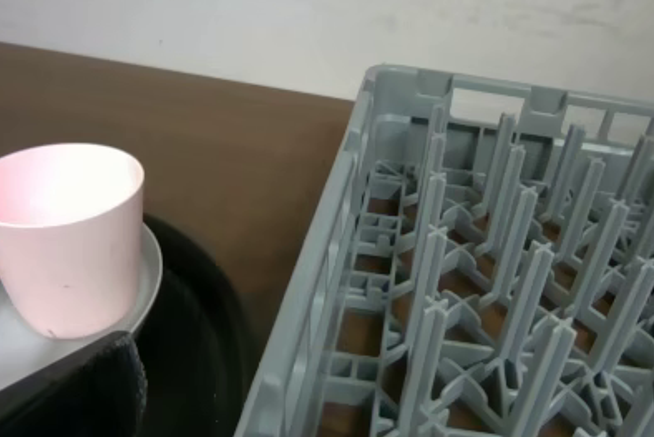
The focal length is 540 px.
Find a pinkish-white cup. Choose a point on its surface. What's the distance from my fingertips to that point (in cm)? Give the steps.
Where the fingertips would meet: at (395, 363), depth ≈ 9.5 cm
Pinkish-white cup: at (58, 233), depth ≈ 24.1 cm
Ahead = object depth - fingertip depth = 24.1 - 9.5 = 14.6 cm
Right of the fingertips ≈ -15.2 cm
Down from the fingertips ≈ -0.4 cm
Total distance = √(ahead² + right² + down²) = √(14.6² + (-15.2)² + (-0.4)²) = 21.1 cm
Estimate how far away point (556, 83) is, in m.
0.599
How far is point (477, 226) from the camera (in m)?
0.423
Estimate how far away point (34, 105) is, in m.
0.527
